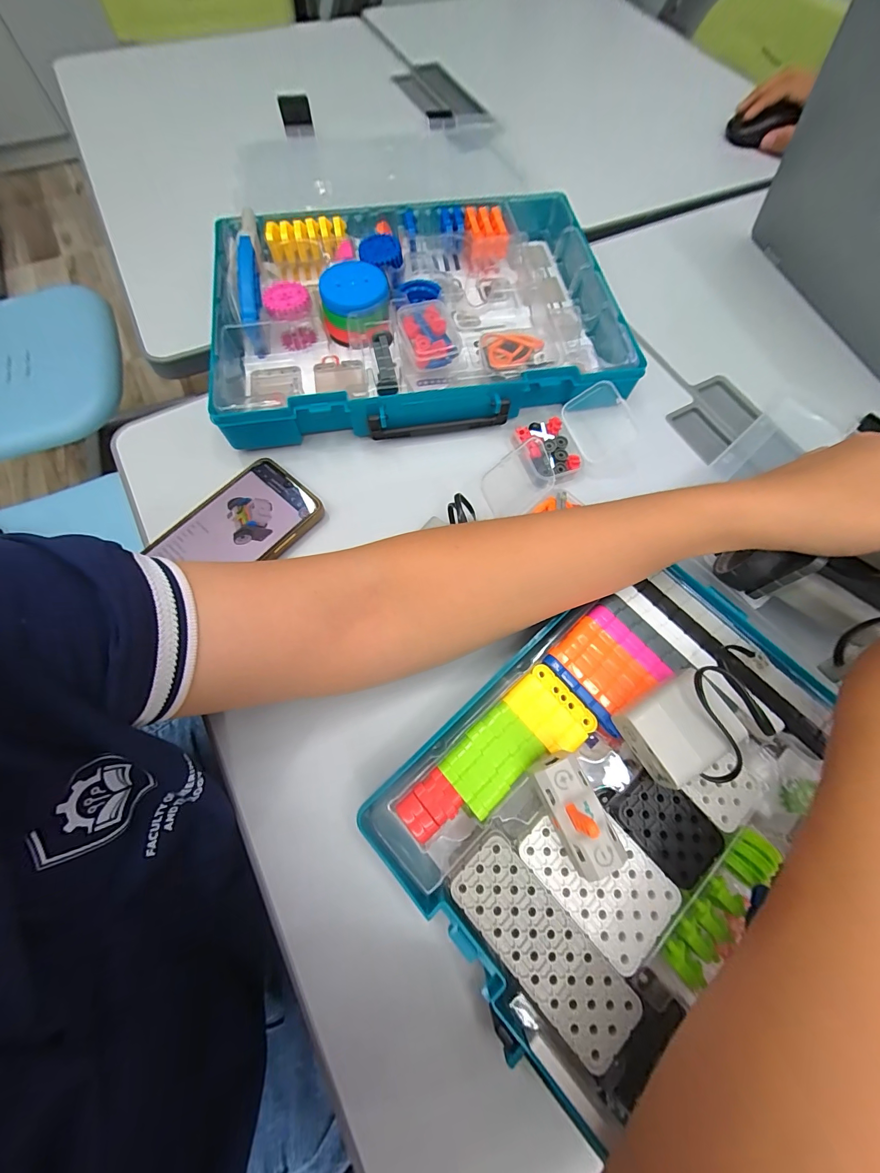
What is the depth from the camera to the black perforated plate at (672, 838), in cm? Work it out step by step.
Edge pixels: (629, 784), (709, 870)
Physical size across the line of sight: about 6.4 cm
Size in pixels = sqrt((709 - 629)^2 + (870 - 784)^2) = 117 px
Focal length: about 390 px
Distance from the camera = focal length * physical size / size in pixels = 390 * 6.4 / 117 = 21.3 cm
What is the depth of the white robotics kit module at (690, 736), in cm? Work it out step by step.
Edge pixels: (660, 686), (720, 774)
Physical size across the line of sight: about 6.0 cm
Size in pixels = sqrt((720 - 660)^2 + (774 - 686)^2) = 107 px
Distance from the camera = focal length * physical size / size in pixels = 390 * 6.0 / 107 = 21.9 cm
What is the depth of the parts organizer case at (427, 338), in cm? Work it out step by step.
Edge pixels: (207, 395), (645, 360)
Physical size across the line of sight: about 41.7 cm
Size in pixels = sqrt((645 - 207)^2 + (395 - 360)^2) = 439 px
Distance from the camera = focal length * physical size / size in pixels = 390 * 41.7 / 439 = 37.0 cm
